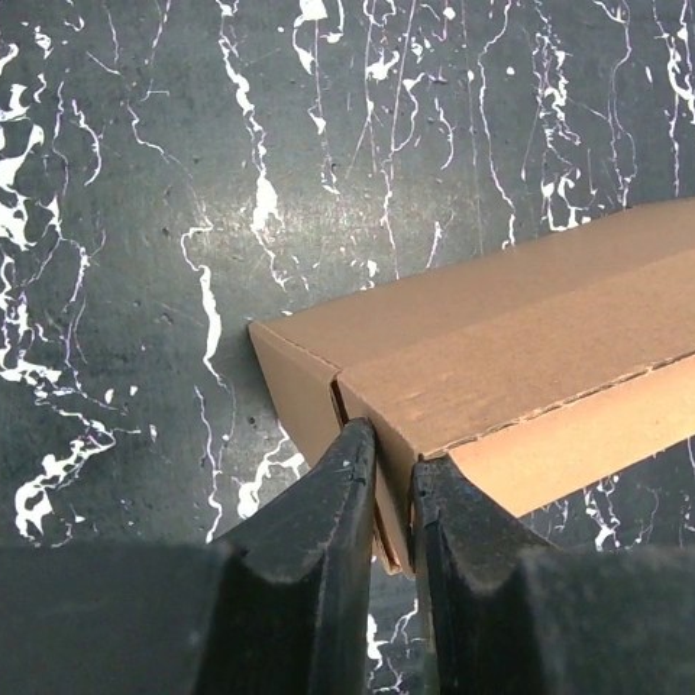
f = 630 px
the cardboard near x=546, y=358 offset left or right:
right by 3.9 cm
